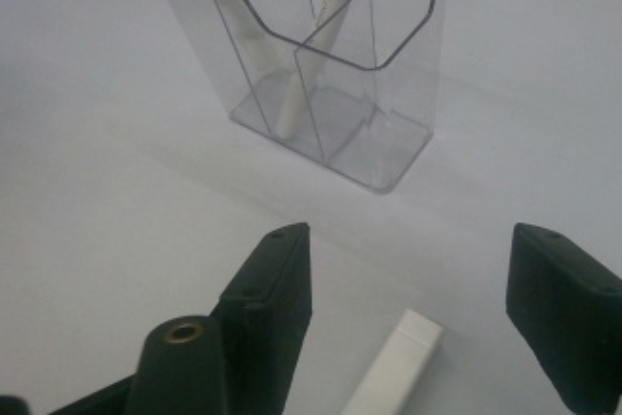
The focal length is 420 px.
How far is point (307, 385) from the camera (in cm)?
18.7
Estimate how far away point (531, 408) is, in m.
0.176
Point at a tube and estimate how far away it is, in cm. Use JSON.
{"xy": [383, 395], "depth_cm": 16.2}
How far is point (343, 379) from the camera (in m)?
0.187
